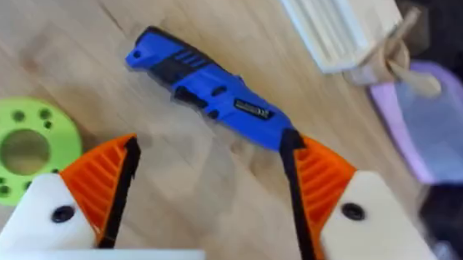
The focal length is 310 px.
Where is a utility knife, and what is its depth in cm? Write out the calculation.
Location: (209, 88)
Opposite edges: (199, 109), (224, 69)
Apparent size = sqrt((224 - 199)^2 + (109 - 69)^2) = 47 px
Physical size: about 4.7 cm
Distance = focal length * physical size / apparent size = 310 * 4.7 / 47 = 31.0 cm
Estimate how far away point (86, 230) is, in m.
0.112
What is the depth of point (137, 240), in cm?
30.5
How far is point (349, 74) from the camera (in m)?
0.422
